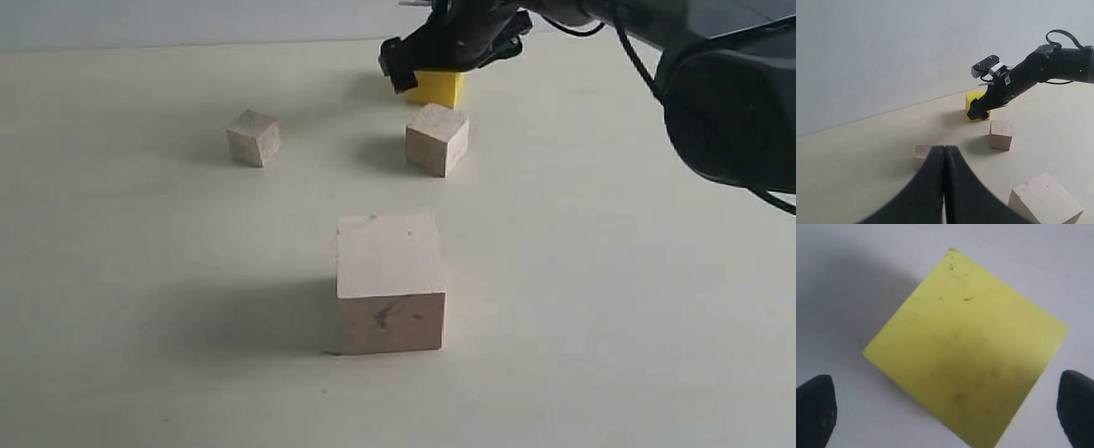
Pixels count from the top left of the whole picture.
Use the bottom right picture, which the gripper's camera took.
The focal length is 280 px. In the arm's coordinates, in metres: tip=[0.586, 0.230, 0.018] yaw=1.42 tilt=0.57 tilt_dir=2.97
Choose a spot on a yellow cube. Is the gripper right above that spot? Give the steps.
Yellow cube: pixel (967, 346)
Where the gripper would land: (946, 393)
Error right in the image ≈ 0.006 m
Error up in the image ≈ 0.018 m
Image right, in the arm's axes = (cos(yaw), sin(yaw)) = (cos(1.42), sin(1.42)) = (0.150, 0.989)
Image up, in the arm's axes = (-sin(yaw), cos(yaw)) = (-0.989, 0.150)
Move = error right × image right + error up × image up = 0.006 × (0.150, 0.989) + 0.018 × (-0.989, 0.150) = (-0.017, 0.009) m
New position = tip + move = (0.586, 0.230) + (-0.017, 0.009) = (0.569, 0.239) m
Distance to move = √((-0.017)² + 0.009²) = 0.019 m
Lined up (within 0.02 m)? 0.019 < 0.02, so yes
